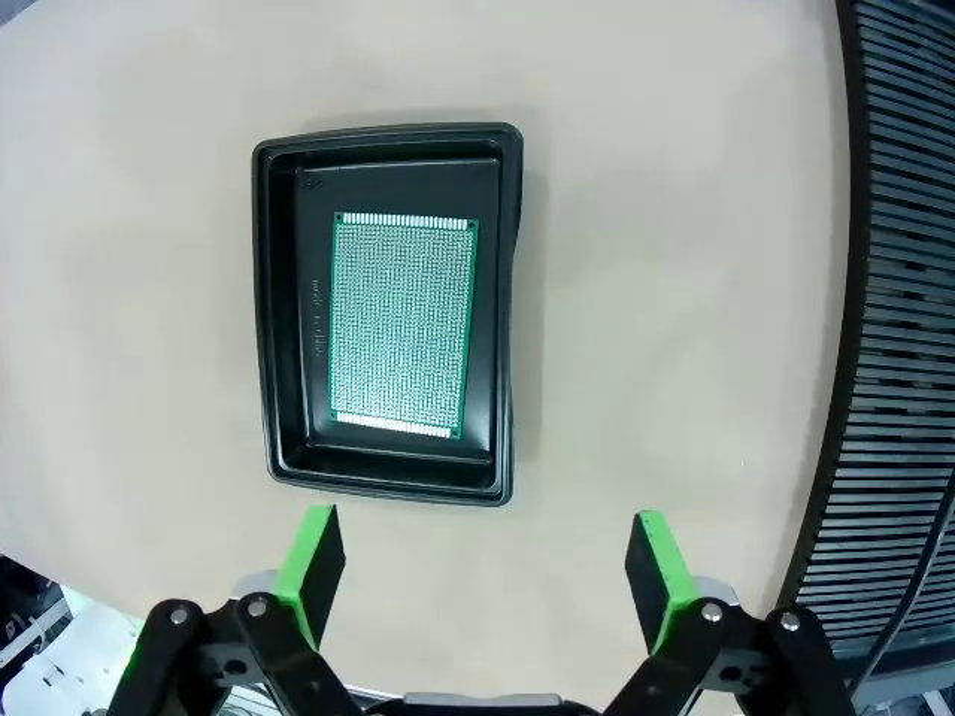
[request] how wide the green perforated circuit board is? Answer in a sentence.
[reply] The green perforated circuit board is roughly 7.9 centimetres across.
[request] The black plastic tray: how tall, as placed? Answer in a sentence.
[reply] The black plastic tray rises 3.0 centimetres from the table.
